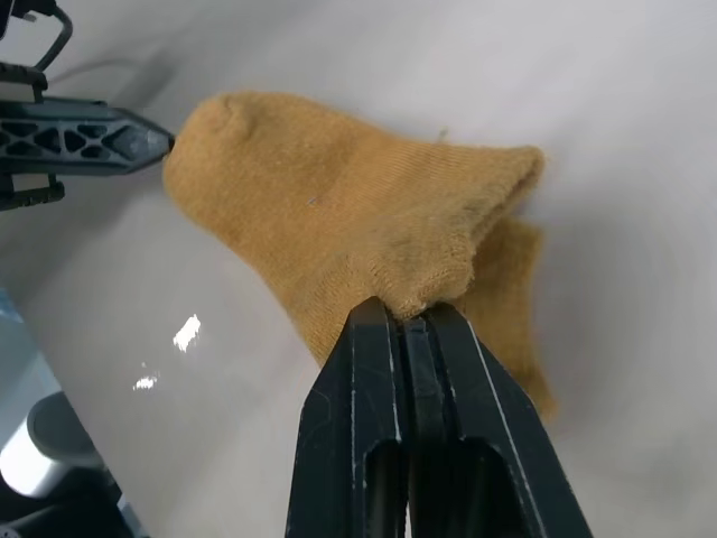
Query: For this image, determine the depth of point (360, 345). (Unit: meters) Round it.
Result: 0.07
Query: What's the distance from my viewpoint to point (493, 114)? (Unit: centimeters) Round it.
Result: 19
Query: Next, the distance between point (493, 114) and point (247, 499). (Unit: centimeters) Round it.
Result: 19
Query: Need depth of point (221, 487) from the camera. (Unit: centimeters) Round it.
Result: 18
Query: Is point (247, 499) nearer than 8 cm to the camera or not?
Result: No.
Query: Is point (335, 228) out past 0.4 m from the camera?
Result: No.
